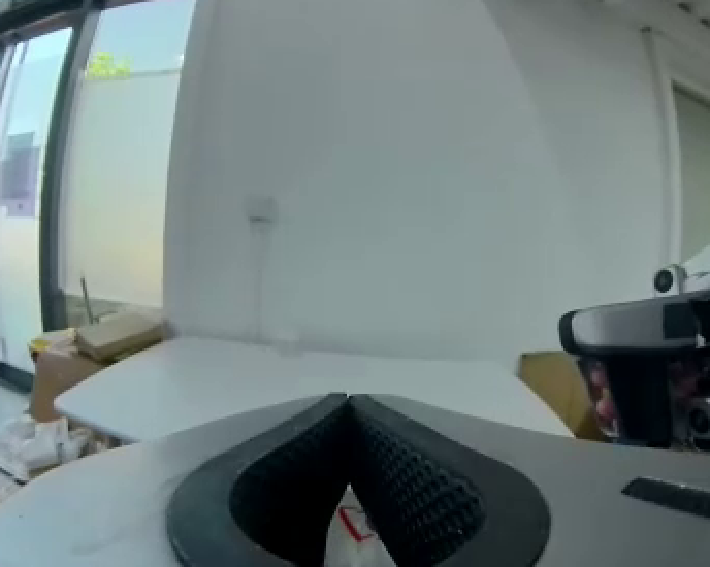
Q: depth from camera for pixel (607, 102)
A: Somewhere near 1094 millimeters.
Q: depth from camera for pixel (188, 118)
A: Somewhere near 981 millimeters.
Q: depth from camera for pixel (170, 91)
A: Somewhere near 1254 millimeters.
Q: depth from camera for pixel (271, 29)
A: Somewhere near 961 millimeters.
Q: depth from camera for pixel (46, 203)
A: Somewhere near 1203 millimeters.
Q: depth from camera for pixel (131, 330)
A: Somewhere near 945 millimeters.
